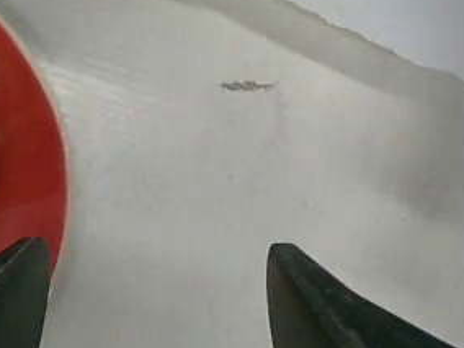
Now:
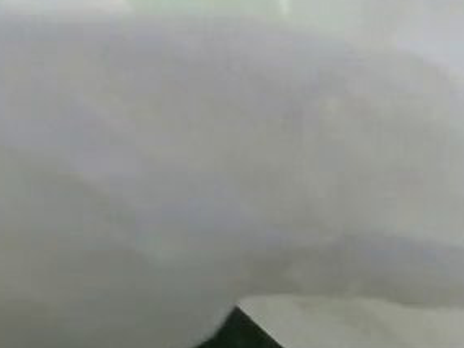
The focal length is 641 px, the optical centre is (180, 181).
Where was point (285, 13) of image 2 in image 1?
out of view
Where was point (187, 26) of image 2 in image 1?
out of view
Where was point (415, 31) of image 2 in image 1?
out of view
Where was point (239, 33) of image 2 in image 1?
out of view
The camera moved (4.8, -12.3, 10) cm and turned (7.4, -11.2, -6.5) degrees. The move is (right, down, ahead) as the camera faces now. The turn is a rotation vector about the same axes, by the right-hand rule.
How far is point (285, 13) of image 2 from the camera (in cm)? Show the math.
Same point in image 1: out of view, so can't triangulate
Depth by eye ≈ 22.9 cm
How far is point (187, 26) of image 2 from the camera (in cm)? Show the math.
Same point in image 1: out of view, so can't triangulate
Depth by eye ≈ 22.9 cm
